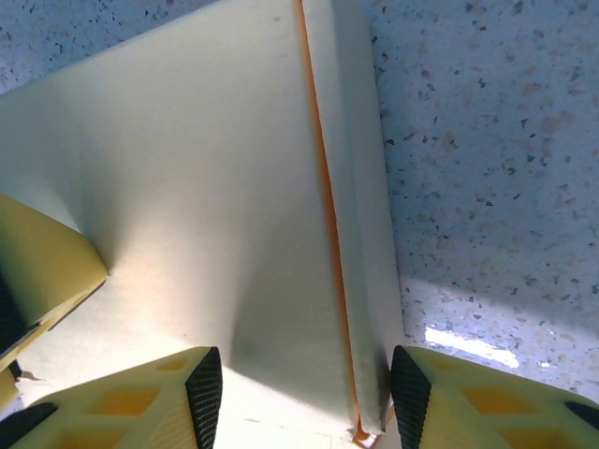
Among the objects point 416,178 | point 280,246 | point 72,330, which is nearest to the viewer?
point 280,246

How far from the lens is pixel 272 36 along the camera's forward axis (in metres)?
0.077

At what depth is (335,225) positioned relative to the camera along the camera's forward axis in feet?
0.268

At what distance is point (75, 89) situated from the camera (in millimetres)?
102

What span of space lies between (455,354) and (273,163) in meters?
0.086

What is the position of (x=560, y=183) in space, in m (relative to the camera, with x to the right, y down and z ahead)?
(0.067, -0.012, 0.094)

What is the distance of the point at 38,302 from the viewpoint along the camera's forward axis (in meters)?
0.077

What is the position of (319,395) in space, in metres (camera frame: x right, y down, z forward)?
(0.005, 0.043, 0.093)

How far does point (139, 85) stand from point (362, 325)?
81mm

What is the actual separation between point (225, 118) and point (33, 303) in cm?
5.7

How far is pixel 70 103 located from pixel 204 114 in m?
0.047

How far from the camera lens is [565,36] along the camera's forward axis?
0.283 ft

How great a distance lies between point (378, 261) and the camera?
3.74 inches

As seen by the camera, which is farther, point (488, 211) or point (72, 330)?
point (72, 330)

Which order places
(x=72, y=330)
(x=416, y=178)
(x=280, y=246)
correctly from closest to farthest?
1. (x=280, y=246)
2. (x=416, y=178)
3. (x=72, y=330)

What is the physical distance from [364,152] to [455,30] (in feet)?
0.140

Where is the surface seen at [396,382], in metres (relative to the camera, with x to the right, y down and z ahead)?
(0.023, 0.037, 0.089)

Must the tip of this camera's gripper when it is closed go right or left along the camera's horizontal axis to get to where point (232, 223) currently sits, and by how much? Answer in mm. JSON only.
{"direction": "left", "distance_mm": 18}

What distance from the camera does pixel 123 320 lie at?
0.383 feet

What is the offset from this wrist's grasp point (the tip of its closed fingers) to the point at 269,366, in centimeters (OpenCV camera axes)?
(-1.0, 0.2, 0.5)

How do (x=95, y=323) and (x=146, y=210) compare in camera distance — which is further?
(x=95, y=323)

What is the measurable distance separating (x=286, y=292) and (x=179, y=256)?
0.033m

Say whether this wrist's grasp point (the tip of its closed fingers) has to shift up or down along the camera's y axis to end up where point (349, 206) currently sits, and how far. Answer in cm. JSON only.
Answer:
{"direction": "up", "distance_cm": 3.9}

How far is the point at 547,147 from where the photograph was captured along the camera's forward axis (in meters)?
0.093

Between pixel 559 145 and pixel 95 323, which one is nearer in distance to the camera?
pixel 559 145

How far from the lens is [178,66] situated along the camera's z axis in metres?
0.087

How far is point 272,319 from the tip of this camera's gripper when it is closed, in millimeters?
14
